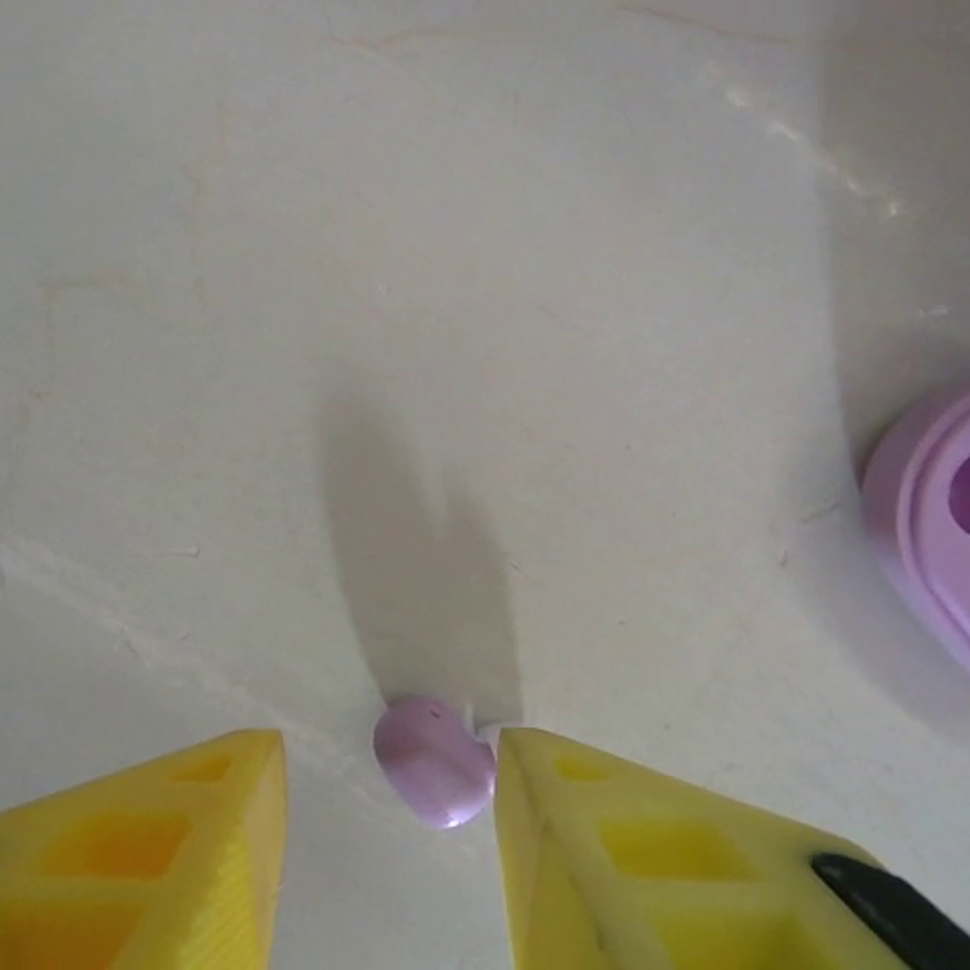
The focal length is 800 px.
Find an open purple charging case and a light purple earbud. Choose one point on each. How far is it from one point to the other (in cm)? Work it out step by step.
Open purple charging case: at (960, 530), depth ≈ 11.2 cm
Light purple earbud: at (437, 760), depth ≈ 12.2 cm
Difference in the image plane ≈ 8.2 cm
Depth difference = 12.2 - 11.2 = 1.0 cm
Distance = √(difference in the image plane² + depth difference²) = √(8.2² + 1.0²) = 8.3 cm
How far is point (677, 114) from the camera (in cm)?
12.3
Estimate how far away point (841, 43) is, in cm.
12.2
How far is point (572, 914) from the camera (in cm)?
6.0
